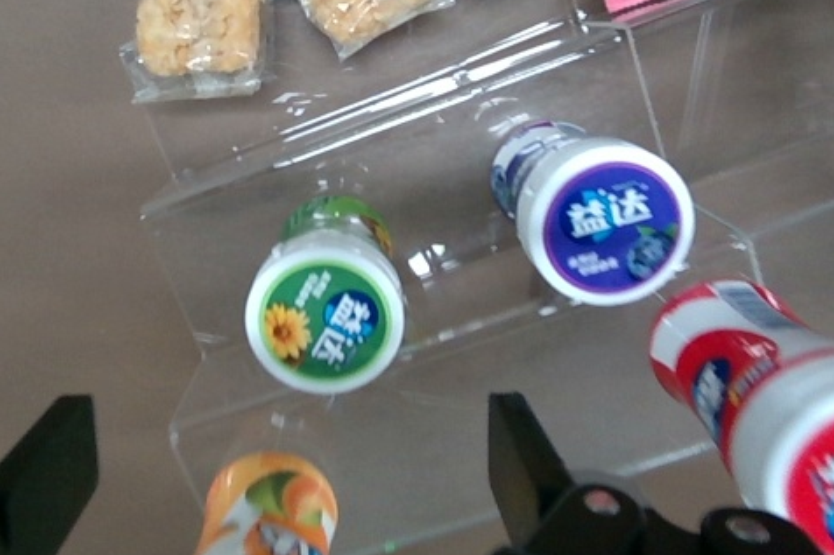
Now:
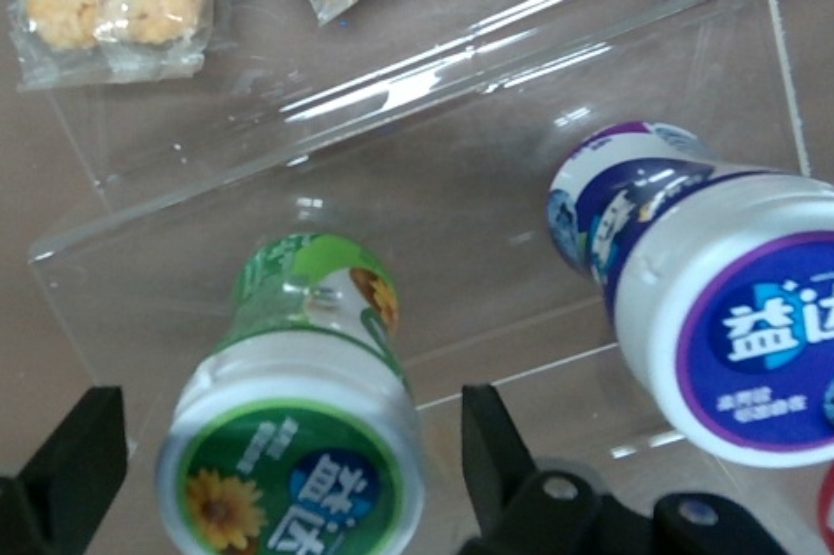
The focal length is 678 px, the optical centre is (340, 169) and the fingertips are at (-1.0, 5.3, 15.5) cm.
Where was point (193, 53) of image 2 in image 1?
[253, 79]
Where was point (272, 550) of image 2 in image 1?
[314, 358]
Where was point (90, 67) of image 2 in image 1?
[181, 88]
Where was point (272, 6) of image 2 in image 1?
[305, 49]
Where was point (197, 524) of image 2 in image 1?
[270, 341]
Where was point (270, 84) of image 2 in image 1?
[303, 104]
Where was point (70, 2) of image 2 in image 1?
[170, 44]
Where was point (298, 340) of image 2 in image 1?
[330, 234]
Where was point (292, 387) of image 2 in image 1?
[326, 253]
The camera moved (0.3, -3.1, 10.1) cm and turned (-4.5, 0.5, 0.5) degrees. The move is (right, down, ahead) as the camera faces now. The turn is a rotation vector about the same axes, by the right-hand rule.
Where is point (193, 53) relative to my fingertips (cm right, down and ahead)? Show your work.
In image 1: (253, 79)
Lens distortion: small
Without the rotation = (253, 79) rotated by (4.5, -0.5, -0.5) degrees = (245, 25)
Shift in x = 245 − 193 = 52 px
Pixels from centre = 245 − 340 = -95 px
Depth = (focal length × move right − pixels from centre × move ahead) / shift = (678 × 0.3 − (-95) × 10.1) / 52 = (203.4 − (-959.5)) / 52 = 1162.9 / 52 = 22.4 cm
Right of the camera = (x − centre x) × depth / focal length = (193 − 340) × 22.4 / 678 = -4.9 cm
Down from the camera = (y − centre y) × depth / focal length = (53 − 169) × 22.4 / 678 = -3.8 cm
Offset = (right, down, depth) − fingertips = (-4.9, -3.8, 22.4) − (-1.0, 5.3, 15.5) = (-3.9, -9.1, 6.9) cm
Between the fingers? no
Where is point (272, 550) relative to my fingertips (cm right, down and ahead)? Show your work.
In image 1: (314, 358)
Lens distortion: small
Without the rotation = (314, 358) rotated by (4.5, -0.5, -0.5) degrees = (310, 302)
Shift in y = 302 − 550 = -248 px
Pixels from centre = 302 − 169 = 133 px
Depth = (focal length × move down − pixels from centre × move ahead) / shift = (678 × (-3.1) − 133 × 10.1) / (-248) = (-2101.8 − 1343.3) / (-248) = -3445.1 / (-248) = 13.9 cm
Right of the camera = (x − centre x) × depth / focal length = (272 − 340) × 13.9 / 678 = -1.4 cm
Down from the camera = (y − centre y) × depth / focal length = (550 − 169) × 13.9 / 678 = 7.8 cm
Offset = (right, down, depth) − fingertips = (-1.4, 7.8, 13.9) − (-1.0, 5.3, 15.5) = (-0.4, 2.5, -1.6) cm
Between the fingers? no
